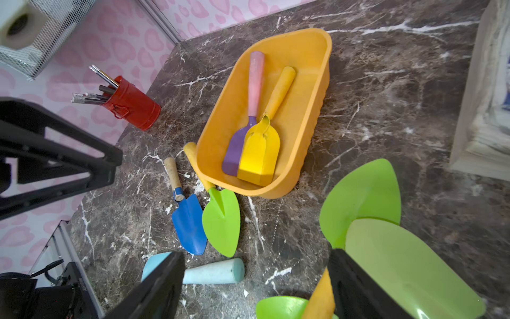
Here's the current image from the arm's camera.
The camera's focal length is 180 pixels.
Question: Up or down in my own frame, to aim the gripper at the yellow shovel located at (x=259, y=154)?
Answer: down

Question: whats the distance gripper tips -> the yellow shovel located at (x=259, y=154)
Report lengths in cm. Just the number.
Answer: 18.4

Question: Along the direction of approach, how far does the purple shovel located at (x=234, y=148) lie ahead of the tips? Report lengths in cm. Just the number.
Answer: 22.5

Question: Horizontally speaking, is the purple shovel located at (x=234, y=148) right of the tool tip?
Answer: No.

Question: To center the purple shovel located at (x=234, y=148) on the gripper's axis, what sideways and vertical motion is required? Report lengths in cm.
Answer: left 3.4 / down 3.6

